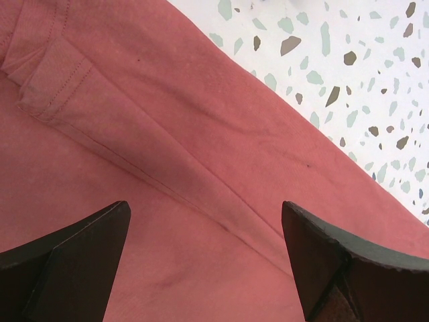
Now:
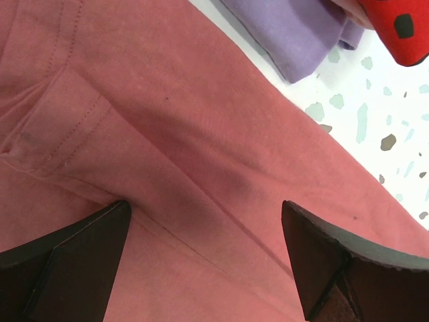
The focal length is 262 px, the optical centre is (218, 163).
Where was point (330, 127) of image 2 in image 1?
[299, 39]
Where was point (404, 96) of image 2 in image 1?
[358, 19]
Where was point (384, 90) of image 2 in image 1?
[340, 13]
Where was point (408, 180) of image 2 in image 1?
[372, 94]
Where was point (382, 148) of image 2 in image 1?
[345, 63]
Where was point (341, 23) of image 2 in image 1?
out of view
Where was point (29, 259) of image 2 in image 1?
on the gripper
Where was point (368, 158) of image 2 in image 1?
[334, 70]
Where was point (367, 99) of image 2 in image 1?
[327, 19]
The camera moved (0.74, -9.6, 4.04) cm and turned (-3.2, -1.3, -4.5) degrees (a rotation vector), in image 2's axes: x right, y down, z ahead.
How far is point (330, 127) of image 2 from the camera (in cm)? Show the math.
Match in image 1: (299, 39)
Lens distortion: small
With the camera's turn undone = (299, 39) rotated by (3.2, 1.3, 4.5) degrees = (318, 27)
Disparity in y = 27 - 127 = -100 px
Pixels from centre = 27 - 163 = -136 px
Depth = (focal length * move down - pixels from centre * move ahead) / disparity = (262 * (-9.6) - (-136) * 4.04) / (-100) = (-2515.2 - (-549.44)) / (-100) = -1965.76 / (-100) = 19.7 cm
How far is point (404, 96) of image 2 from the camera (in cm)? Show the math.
Match in image 1: (358, 19)
Lens distortion: small
With the camera's turn undone = (358, 19) rotated by (3.2, 1.3, 4.5) degrees = (382, 10)
Disparity in y = 10 - 96 = -86 px
Pixels from centre = 10 - 163 = -153 px
Depth = (focal length * move down - pixels from centre * move ahead) / disparity = (262 * (-9.6) - (-153) * 4.04) / (-86) = (-2515.2 - (-618.12)) / (-86) = -1897.08 / (-86) = 22.1 cm
